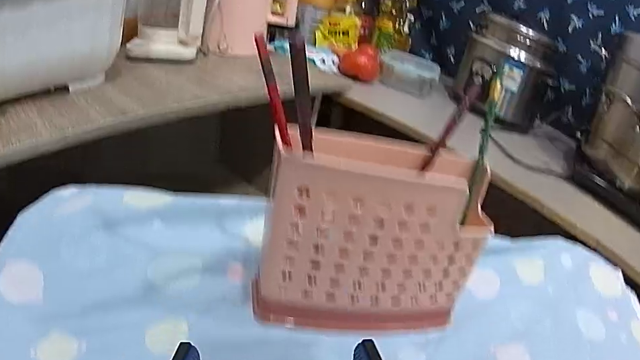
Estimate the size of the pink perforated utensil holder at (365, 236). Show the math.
True span ≈ 16.1 cm
Edges: (360, 330), (392, 140)
Apparent span = √((392 - 360)² + (330 - 140)²) = 193 px
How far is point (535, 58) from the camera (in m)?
0.762
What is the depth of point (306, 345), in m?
0.326
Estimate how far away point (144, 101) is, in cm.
54.7
